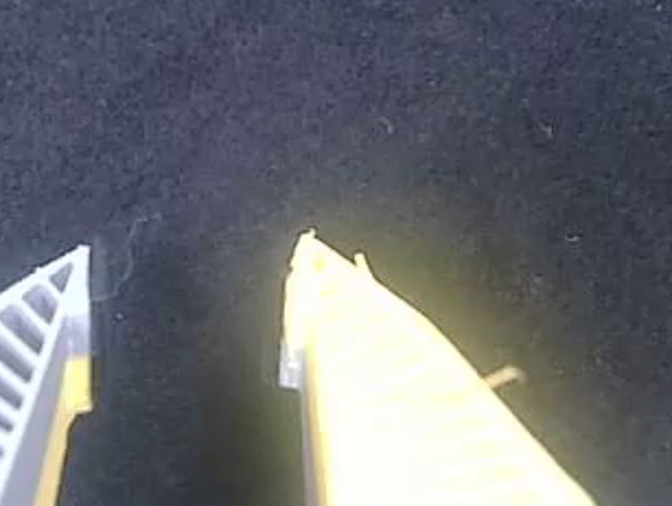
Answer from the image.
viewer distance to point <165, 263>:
0.14 meters.
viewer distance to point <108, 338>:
0.14 meters.
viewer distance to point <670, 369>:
0.17 meters.
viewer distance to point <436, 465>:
0.09 meters.
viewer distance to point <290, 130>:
0.14 meters.
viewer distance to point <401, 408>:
0.10 meters.
